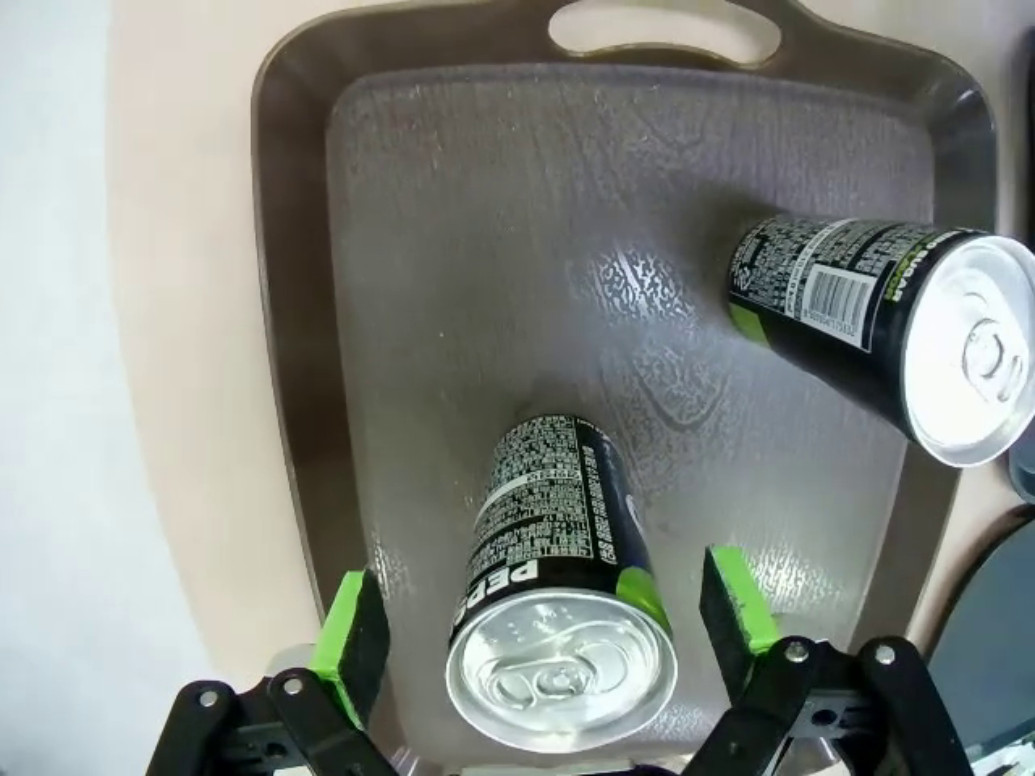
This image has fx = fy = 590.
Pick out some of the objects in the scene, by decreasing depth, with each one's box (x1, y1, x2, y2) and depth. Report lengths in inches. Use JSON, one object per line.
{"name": "brown plastic tray", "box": [254, 0, 995, 768], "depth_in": 6.8}
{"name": "black soda can", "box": [446, 414, 676, 753], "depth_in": 4.5}
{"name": "black soda can", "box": [728, 215, 1035, 467], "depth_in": 3.7}

